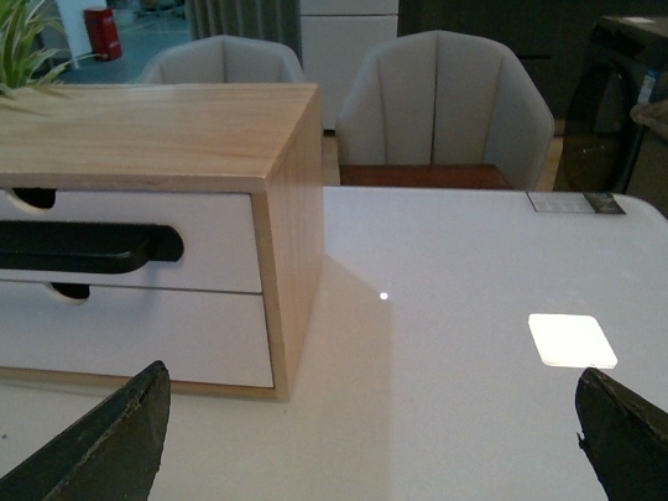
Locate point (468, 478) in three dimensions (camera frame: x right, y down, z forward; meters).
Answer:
(0.106, 0.180, 0.381)

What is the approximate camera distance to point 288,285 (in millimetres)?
411

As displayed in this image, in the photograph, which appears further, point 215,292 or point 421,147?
point 421,147

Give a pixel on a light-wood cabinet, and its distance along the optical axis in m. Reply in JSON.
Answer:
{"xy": [121, 131], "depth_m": 0.418}

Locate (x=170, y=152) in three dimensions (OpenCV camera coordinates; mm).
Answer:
(-121, -72, 367)

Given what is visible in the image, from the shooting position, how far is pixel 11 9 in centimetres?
65.1

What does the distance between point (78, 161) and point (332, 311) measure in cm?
31.0

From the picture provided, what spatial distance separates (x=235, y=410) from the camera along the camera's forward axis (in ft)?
1.415

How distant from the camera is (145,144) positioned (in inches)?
15.21

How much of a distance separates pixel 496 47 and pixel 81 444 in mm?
1281

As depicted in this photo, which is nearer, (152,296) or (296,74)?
(152,296)

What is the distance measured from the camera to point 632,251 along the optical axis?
67.7 centimetres

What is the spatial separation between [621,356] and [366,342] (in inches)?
10.26

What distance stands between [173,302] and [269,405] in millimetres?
132

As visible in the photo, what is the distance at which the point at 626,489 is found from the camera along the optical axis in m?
0.083

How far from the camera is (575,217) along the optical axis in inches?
30.03

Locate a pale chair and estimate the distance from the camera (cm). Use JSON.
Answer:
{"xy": [445, 99], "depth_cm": 120.5}

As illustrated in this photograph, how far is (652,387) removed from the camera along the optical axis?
0.460m

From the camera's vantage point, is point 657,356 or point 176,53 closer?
point 657,356
